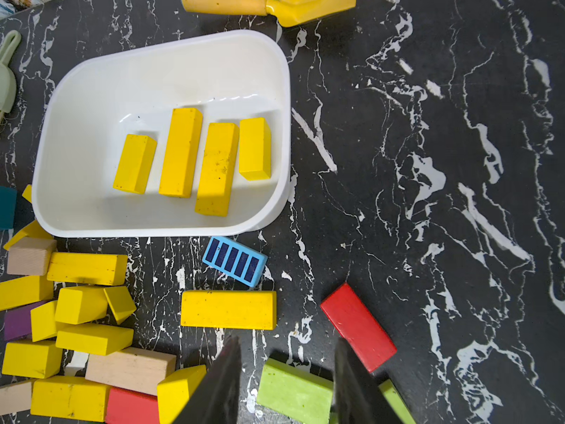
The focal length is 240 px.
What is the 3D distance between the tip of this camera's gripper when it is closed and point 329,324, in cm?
12.8

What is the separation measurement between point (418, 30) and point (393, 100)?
7.5 cm

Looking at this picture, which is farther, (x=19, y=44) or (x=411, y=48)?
(x=19, y=44)

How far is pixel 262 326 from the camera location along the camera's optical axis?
20.8 centimetres

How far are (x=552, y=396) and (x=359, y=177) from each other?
0.681 ft

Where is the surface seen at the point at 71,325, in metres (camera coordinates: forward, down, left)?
(0.248, 0.109, 0.216)

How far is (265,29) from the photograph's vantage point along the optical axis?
280 millimetres

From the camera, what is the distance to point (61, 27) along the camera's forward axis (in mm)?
362

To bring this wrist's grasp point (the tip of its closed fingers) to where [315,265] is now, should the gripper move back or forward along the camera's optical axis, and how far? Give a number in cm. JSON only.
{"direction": "forward", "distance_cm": 12.6}

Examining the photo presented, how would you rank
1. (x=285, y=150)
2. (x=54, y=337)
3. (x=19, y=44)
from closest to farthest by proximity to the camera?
(x=285, y=150), (x=54, y=337), (x=19, y=44)

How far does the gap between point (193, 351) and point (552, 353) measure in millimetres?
297

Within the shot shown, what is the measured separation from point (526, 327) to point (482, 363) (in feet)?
0.14

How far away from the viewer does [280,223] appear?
23.5 centimetres

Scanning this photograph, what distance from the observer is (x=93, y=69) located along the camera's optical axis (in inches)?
9.49

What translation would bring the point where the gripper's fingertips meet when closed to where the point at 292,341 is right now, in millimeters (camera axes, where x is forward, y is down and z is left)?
(119, 58, -7)

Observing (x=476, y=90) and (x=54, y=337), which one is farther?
(x=54, y=337)

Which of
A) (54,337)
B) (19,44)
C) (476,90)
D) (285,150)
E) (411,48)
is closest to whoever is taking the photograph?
(285,150)

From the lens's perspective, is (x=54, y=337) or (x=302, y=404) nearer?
(x=302, y=404)

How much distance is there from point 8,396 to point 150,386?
6.95 inches

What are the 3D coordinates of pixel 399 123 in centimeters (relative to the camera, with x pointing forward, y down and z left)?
(22.6, -7.9, -11.3)

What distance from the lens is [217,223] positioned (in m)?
0.25

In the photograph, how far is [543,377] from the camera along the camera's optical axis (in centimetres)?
16.9

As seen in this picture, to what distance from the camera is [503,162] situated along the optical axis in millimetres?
199

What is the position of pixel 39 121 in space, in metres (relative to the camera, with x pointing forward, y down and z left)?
(0.338, -0.116, 0.336)

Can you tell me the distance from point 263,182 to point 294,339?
5.59 inches

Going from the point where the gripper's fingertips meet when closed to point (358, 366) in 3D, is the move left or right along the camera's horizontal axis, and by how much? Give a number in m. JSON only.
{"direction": "right", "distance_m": 0.022}

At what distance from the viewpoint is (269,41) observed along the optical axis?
196 millimetres
